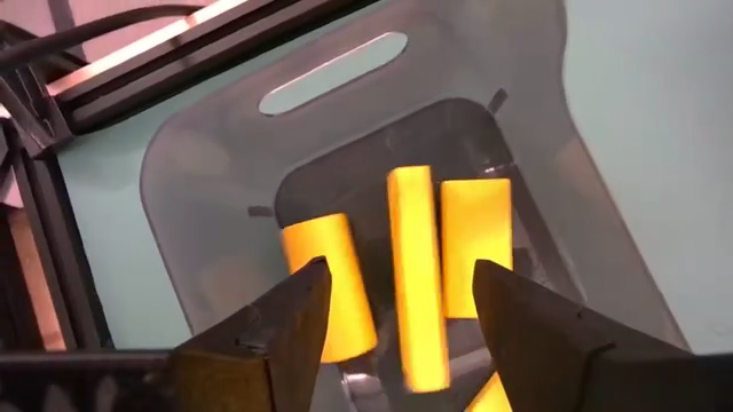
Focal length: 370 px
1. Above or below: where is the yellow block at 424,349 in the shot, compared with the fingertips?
Below.
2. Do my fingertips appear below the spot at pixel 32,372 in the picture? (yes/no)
No.
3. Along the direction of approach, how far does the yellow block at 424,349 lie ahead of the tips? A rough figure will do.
Approximately 2 cm.
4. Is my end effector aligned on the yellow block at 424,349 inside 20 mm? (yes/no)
No.
